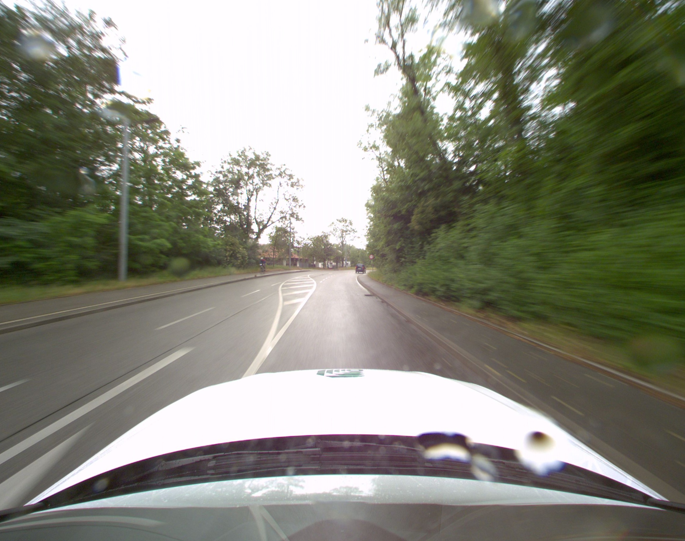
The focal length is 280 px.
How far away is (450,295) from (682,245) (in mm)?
5523

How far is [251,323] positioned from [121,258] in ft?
48.5

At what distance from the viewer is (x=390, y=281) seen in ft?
59.4

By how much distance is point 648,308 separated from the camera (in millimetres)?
3750

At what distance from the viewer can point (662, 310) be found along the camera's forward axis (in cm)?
377

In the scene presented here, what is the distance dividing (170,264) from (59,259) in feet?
37.8

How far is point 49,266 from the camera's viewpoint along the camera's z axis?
440 inches

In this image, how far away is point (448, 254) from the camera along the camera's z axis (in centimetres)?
1104

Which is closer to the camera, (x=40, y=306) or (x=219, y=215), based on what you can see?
(x=40, y=306)

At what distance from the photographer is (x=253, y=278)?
24.0 m

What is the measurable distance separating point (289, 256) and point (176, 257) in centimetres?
3065

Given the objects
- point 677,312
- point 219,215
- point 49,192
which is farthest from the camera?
point 219,215

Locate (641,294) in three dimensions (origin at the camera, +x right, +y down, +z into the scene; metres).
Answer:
(3.93, 0.31, 3.86)

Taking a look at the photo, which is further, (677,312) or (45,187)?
(45,187)

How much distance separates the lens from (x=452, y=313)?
782 centimetres

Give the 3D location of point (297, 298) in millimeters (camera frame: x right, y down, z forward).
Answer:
(-1940, 1168, 12253)

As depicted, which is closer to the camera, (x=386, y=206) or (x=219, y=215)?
(x=386, y=206)

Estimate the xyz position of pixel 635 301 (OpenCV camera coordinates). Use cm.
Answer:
(381, 40, 382)

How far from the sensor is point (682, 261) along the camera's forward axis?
3.58 meters

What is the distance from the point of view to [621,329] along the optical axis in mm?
3977

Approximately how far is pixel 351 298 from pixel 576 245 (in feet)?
26.6

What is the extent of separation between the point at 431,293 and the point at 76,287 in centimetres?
1427

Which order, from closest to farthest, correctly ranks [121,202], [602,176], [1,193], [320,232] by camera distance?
[602,176]
[1,193]
[121,202]
[320,232]
